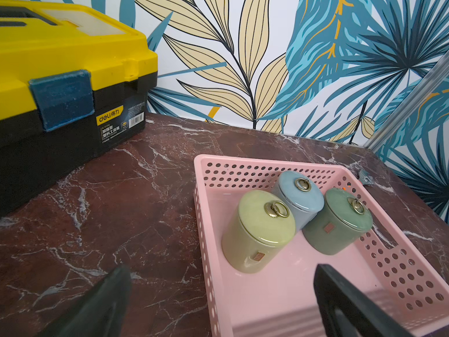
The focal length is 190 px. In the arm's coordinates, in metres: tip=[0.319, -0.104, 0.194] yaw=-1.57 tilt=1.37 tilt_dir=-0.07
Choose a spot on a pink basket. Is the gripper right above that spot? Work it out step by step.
Pink basket: pixel (298, 293)
Going straight down, the gripper lands: below the picture
Gap right in the picture ≈ 0.179 m
Gap up in the picture ≈ 0.066 m
Picture right, in the arm's axes = (cos(yaw), sin(yaw)) = (cos(-1.57), sin(-1.57)) = (0.001, -1.000)
Picture up, in the arm's axes = (-sin(yaw), cos(yaw)) = (1.000, 0.001)
Move = gap right × picture right + gap up × picture up = 0.179 × (0.001, -1.000) + 0.066 × (1.000, 0.001) = (0.066, -0.179) m
Target = tip + move = (0.319, -0.104) + (0.066, -0.179) = (0.385, -0.283) m
Distance to move = √(0.066² + (-0.179)²) = 0.191 m
Lined up (within 0.02 m)? 0.191 ≥ 0.02, so no
